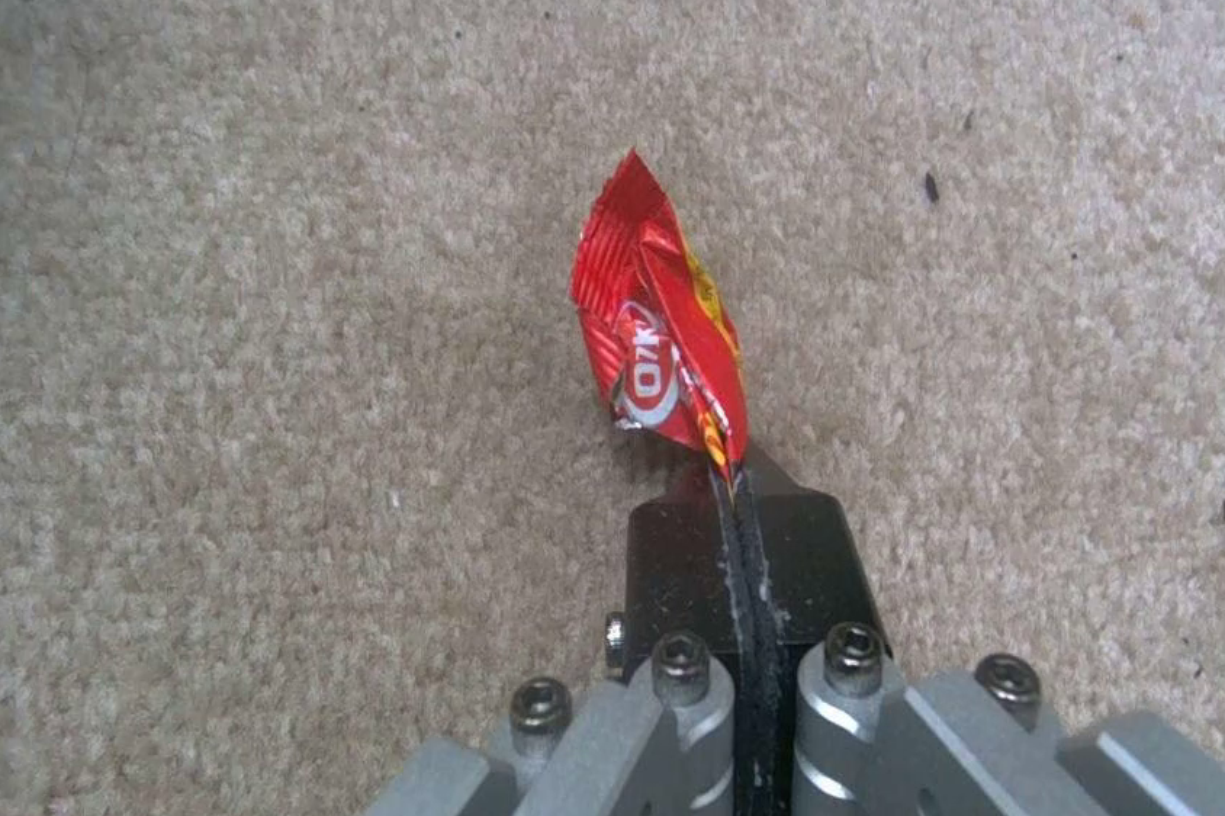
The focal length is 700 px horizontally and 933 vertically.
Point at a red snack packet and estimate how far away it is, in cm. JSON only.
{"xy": [656, 327], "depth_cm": 11.6}
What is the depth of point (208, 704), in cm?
10.4
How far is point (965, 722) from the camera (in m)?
0.075
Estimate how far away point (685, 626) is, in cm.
9.8
